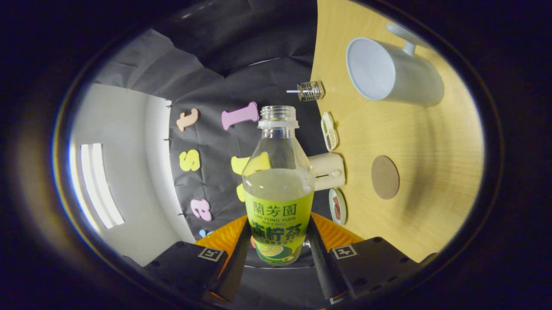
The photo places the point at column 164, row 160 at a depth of 103.7cm.
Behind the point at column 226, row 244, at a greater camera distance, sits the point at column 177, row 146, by 91.9cm.
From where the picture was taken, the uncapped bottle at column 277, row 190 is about 9.1cm away.
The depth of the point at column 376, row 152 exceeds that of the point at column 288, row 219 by 20.0cm.
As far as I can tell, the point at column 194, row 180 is 97.0cm from the camera.
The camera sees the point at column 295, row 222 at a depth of 9.8cm.
